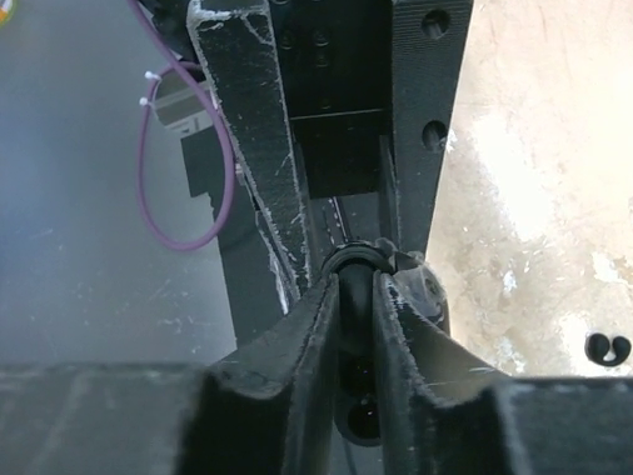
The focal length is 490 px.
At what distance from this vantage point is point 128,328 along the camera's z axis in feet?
1.473

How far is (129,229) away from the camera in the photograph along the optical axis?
0.478 m

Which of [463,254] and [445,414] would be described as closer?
[445,414]

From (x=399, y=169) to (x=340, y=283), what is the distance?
3.8 cm

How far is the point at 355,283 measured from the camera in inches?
5.50

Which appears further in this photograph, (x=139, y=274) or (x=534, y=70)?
(x=139, y=274)

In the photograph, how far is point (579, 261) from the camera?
35.0 centimetres

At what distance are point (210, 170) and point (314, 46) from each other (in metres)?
0.336

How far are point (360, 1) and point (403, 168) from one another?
4.8 cm

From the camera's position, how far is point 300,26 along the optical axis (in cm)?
13.7

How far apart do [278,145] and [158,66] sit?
1.435 feet

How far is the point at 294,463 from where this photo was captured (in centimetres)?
6.0

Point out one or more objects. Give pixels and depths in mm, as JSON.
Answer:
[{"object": "glossy black earbud", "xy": [597, 349], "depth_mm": 325}]

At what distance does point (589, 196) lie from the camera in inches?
14.15

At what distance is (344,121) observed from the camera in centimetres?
16.6

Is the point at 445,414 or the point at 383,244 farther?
the point at 383,244

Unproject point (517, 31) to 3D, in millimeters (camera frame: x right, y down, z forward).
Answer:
(177, -182, 415)

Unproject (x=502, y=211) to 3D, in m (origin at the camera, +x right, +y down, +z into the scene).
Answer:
(0.147, -0.020, 0.378)
